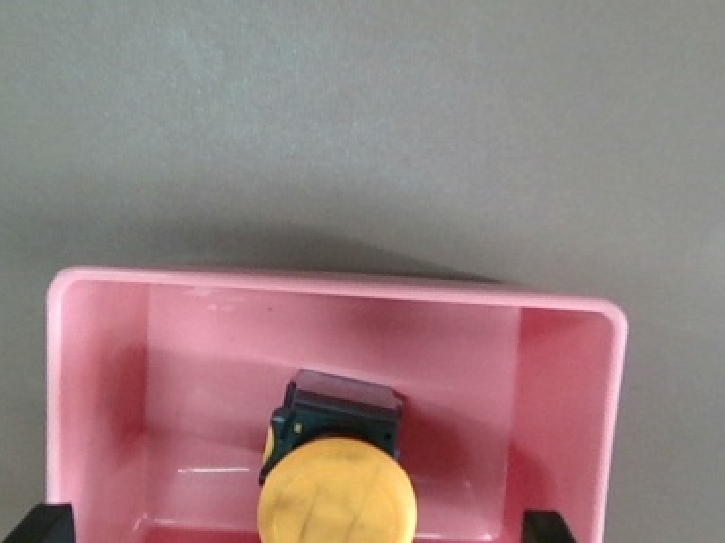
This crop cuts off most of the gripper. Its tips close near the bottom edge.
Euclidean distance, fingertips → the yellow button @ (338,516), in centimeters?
1.8 centimeters

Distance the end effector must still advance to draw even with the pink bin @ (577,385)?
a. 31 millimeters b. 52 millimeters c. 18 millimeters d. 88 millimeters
b.

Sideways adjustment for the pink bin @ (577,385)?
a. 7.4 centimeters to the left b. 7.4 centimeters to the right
b.

